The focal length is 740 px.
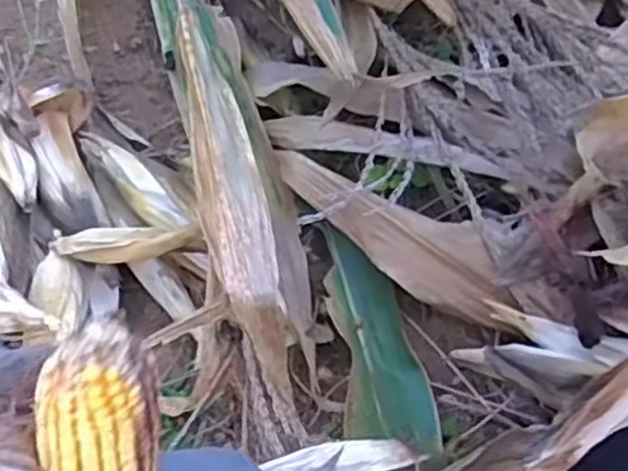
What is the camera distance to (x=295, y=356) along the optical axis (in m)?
0.79

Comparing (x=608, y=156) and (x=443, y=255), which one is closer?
(x=608, y=156)

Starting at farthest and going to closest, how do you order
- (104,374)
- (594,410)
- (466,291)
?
1. (466,291)
2. (594,410)
3. (104,374)

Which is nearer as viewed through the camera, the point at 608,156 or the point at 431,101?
the point at 608,156

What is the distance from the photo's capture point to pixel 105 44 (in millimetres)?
981

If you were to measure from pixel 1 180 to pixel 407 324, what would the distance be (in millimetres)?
463

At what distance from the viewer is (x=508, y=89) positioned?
0.73 metres

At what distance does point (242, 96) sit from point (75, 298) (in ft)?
0.96

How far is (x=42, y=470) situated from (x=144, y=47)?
0.79 m

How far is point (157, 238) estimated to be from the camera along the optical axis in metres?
0.72

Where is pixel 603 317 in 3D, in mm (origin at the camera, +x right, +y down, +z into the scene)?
(258, 73, 691)

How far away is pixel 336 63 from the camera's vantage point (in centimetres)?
71.9

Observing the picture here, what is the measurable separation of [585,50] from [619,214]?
0.19 metres

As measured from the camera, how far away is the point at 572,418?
0.66 m

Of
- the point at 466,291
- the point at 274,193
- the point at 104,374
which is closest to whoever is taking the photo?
the point at 104,374

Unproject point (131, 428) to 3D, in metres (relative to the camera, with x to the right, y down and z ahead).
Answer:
(-0.069, 0.073, 0.277)

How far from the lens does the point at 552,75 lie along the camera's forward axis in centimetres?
71.8

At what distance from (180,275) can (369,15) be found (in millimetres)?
357

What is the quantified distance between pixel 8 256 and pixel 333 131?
0.36 m

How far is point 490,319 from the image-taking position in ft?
2.43

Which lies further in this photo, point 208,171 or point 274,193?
point 274,193

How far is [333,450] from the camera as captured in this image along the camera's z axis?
0.47 metres

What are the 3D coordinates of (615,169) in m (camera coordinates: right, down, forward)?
(0.265, -0.059, 0.678)
